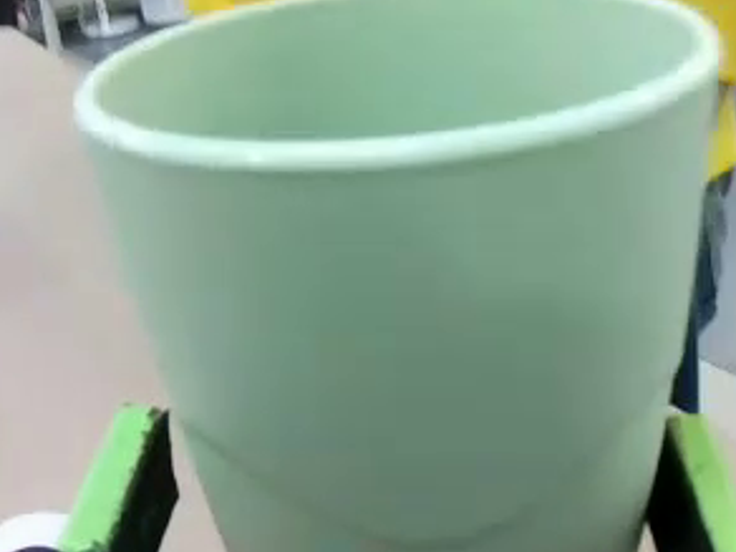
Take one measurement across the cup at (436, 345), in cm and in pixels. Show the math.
Physical span ≈ 7.2 cm
Edges: (145, 323), (675, 364)
Span in pixels = sqrt((675 - 145)^2 + (364 - 323)^2) = 532 px
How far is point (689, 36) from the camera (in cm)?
11.6
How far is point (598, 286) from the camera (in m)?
0.100
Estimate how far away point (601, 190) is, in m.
0.095
